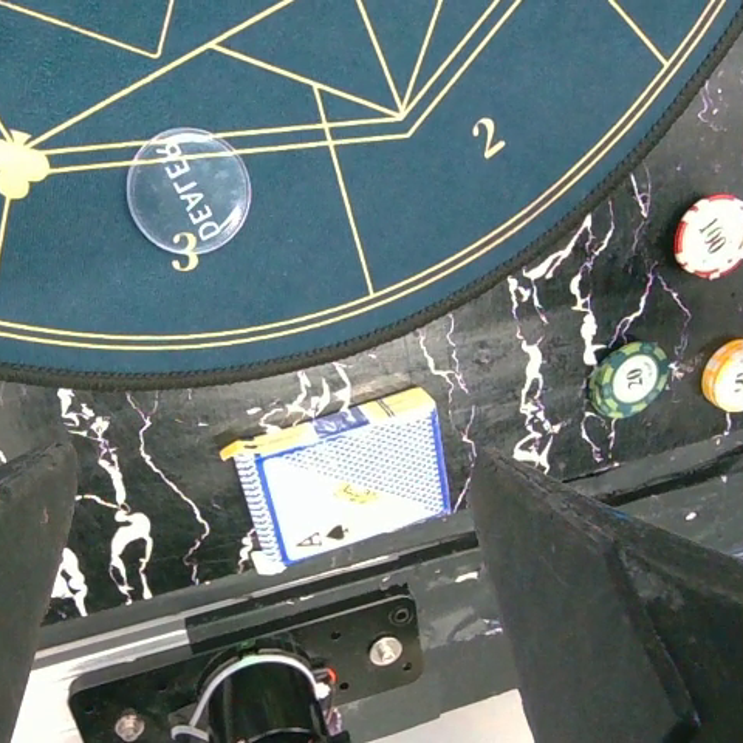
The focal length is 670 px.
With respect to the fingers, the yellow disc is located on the right.
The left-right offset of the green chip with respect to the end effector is 7.4 inches right.
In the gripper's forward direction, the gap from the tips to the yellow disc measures 6.1 inches.
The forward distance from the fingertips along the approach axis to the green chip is 5.7 inches.
